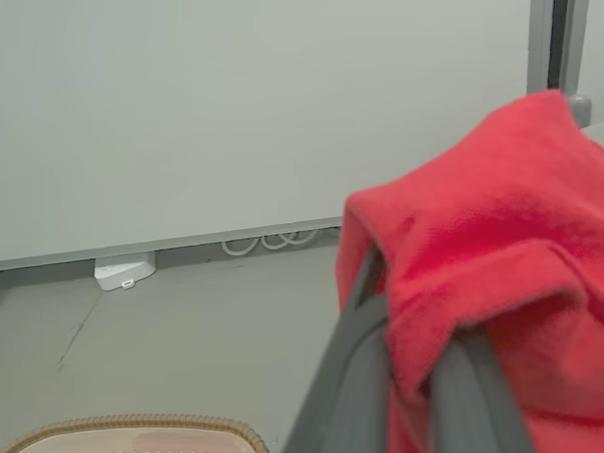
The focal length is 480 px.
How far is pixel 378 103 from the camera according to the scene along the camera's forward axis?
0.657 m

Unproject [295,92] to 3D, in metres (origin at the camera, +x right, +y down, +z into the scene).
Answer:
(-0.009, -0.183, 0.664)

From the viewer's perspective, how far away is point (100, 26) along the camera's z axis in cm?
64.1

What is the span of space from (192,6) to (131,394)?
0.525 meters

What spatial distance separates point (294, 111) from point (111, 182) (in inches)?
12.19

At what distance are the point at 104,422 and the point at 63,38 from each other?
1.501 feet

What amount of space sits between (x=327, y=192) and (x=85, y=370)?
44.4cm

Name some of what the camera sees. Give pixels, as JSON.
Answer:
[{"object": "jersey", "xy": [536, 254]}]

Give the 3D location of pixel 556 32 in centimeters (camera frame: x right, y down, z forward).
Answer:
(32.8, -25.7, 56.5)

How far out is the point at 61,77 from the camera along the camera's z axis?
0.692 m

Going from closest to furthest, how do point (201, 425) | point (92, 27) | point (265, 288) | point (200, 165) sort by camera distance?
point (201, 425) < point (92, 27) < point (200, 165) < point (265, 288)

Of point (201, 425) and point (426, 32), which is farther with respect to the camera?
point (426, 32)

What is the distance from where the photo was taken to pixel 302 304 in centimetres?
78.2

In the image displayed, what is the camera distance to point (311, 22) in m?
0.599

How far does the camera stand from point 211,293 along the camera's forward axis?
33.84 inches

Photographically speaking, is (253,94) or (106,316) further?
(106,316)

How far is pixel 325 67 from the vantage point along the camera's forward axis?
635mm

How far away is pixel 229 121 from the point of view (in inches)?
27.77
